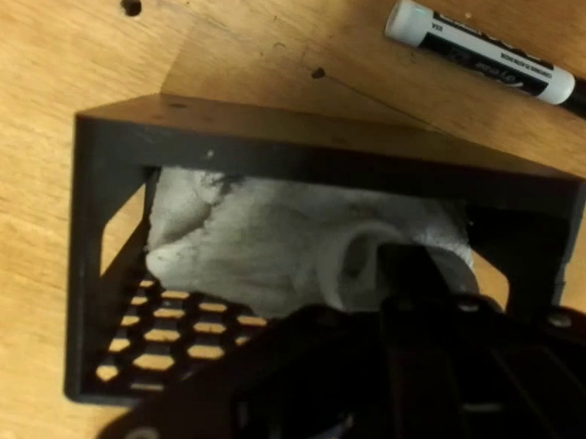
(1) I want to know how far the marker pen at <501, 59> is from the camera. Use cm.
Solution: About 24.9 cm.
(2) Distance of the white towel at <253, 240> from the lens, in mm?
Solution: About 197 mm.
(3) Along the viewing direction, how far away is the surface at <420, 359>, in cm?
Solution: About 9.9 cm.
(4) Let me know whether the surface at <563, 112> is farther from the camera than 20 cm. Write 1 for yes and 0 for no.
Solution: 1
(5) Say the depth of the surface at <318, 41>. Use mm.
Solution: About 259 mm.
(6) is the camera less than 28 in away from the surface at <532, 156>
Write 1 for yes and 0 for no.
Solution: 1
